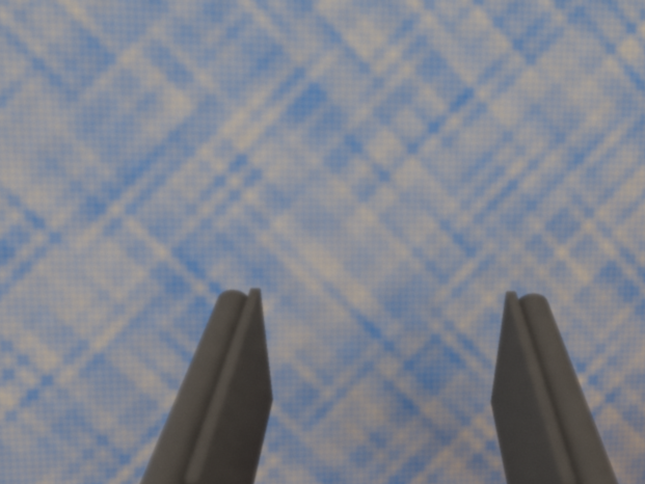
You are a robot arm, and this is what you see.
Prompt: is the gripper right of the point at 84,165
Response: yep

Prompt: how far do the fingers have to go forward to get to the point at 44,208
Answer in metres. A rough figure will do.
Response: around 0.02 m

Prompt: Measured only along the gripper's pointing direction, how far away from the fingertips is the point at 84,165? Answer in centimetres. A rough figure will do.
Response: around 2 cm

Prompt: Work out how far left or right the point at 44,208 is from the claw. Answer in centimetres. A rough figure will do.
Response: 6 cm to the left

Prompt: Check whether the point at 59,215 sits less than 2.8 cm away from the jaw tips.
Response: nope

